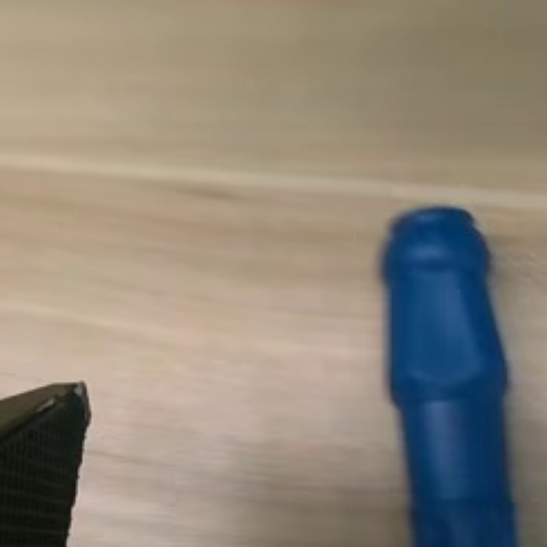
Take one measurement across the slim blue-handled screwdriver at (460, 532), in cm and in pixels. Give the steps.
True size ~ 1.7 cm
Edge pixels: (415, 538), (514, 527)
Size in pixels = sqrt((514 - 415)**2 + (538 - 527)**2) = 100 px
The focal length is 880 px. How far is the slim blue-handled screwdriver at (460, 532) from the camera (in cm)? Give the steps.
Distance = focal length * true size / size in pixels = 880 * 1.7 / 100 = 15.0 cm
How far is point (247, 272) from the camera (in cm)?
17.2
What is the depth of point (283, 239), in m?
0.172
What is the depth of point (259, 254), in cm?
17.2
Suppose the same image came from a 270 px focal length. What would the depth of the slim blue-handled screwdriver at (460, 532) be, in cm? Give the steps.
Distance = focal length * true size / size in pixels = 270 * 1.7 / 100 = 4.6 cm
